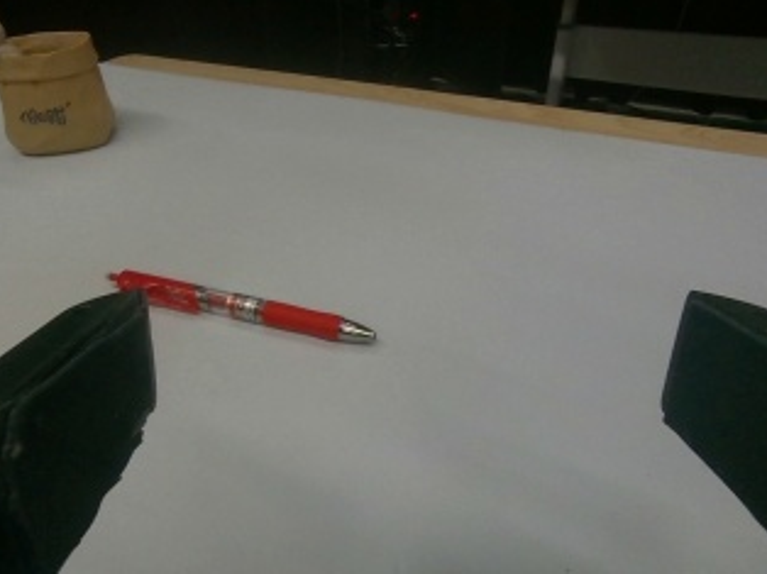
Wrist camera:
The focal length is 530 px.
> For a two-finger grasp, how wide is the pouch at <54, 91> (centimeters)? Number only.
7.4
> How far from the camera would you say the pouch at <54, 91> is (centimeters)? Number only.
39.6
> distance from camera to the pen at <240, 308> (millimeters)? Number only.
252
